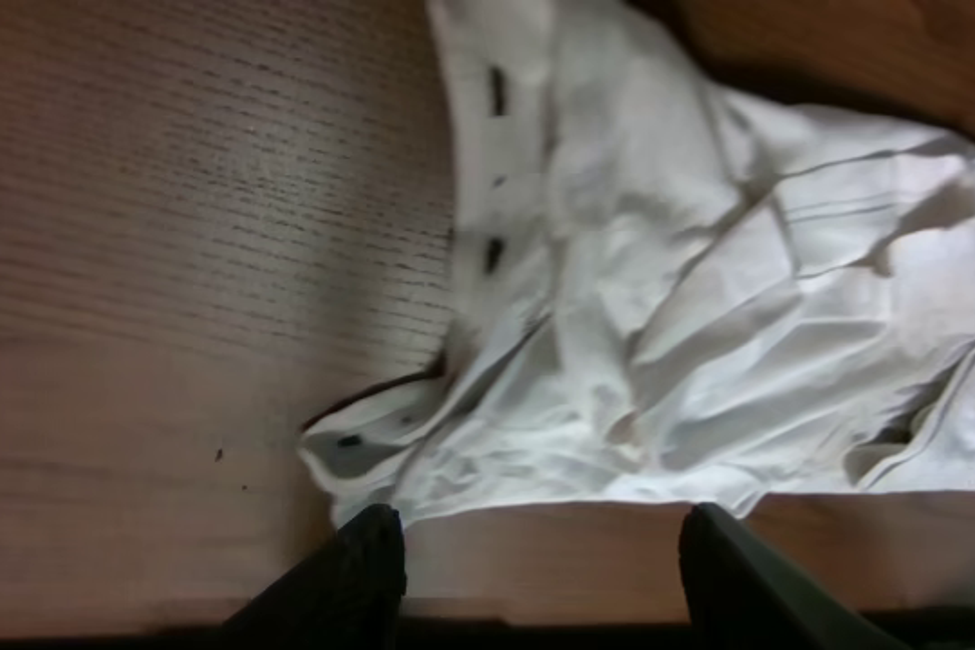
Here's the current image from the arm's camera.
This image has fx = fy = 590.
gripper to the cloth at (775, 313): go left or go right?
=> Right, judging by the image.
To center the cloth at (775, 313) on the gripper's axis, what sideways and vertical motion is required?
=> It's 9.0 cm right and 2.3 cm down.
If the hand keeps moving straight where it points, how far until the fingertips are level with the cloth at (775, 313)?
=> About 13.5 cm along the axis.
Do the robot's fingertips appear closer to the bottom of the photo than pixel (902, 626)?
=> No.
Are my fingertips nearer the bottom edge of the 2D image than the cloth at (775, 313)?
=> Yes.
